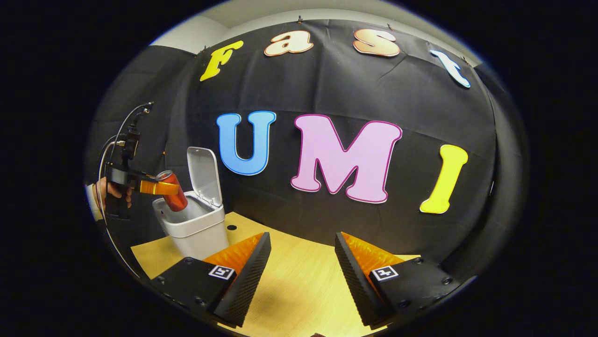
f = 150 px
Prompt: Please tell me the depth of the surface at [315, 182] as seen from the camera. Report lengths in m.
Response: Approx. 0.576m.

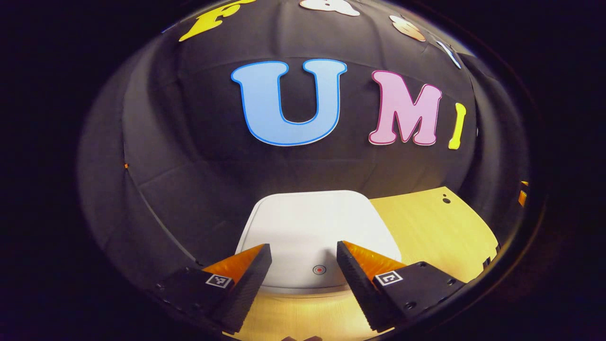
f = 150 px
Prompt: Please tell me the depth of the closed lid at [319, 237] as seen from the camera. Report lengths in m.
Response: Approx. 0.195m.

